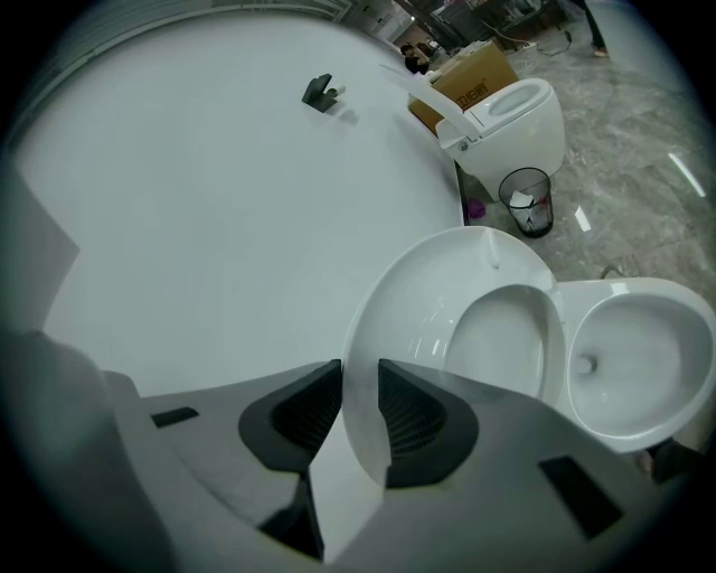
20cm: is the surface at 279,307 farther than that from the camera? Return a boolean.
True
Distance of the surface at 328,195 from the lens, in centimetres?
45.8cm.
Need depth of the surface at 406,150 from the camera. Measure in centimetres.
76.2cm.
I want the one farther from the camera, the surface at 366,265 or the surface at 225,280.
The surface at 366,265.
